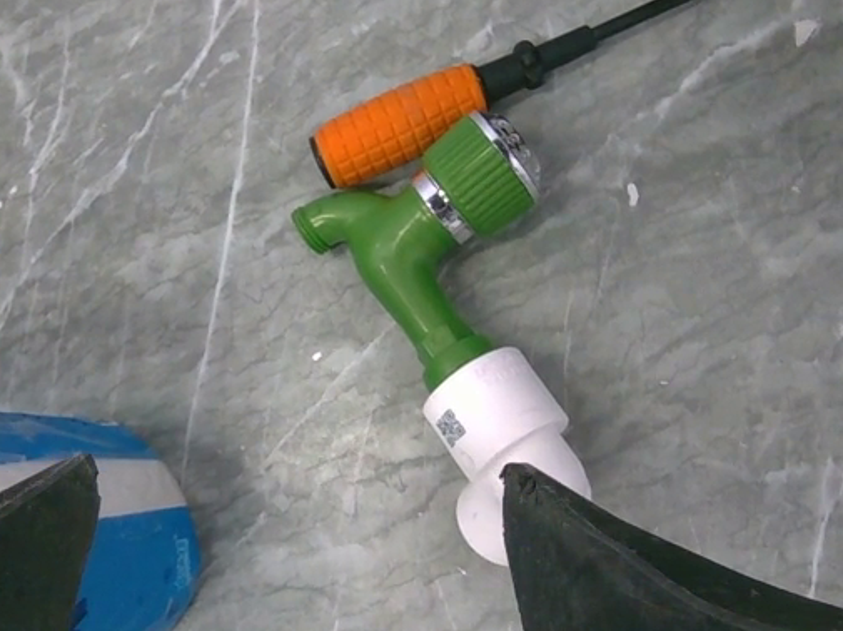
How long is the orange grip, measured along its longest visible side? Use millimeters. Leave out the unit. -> 62
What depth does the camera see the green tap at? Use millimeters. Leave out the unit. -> 239
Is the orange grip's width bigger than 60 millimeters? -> no
